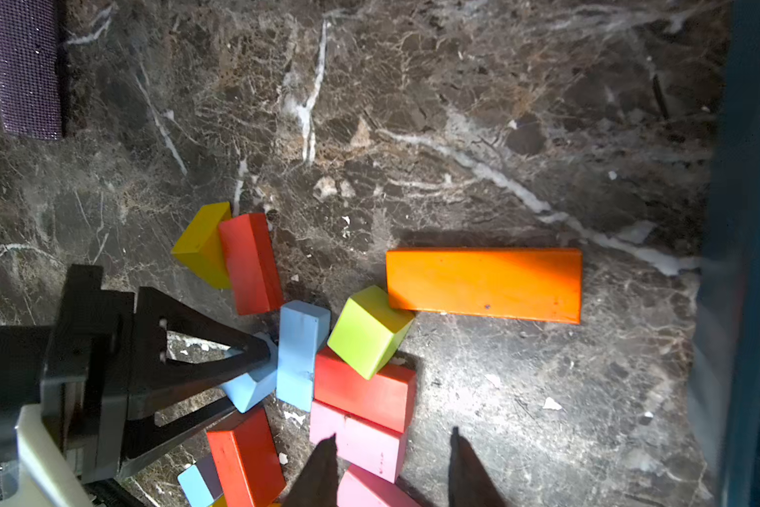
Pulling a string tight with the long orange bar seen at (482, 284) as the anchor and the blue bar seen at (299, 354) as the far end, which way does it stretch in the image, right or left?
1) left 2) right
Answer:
1
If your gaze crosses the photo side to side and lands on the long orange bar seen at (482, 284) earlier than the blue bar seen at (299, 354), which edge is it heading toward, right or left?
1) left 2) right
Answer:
1
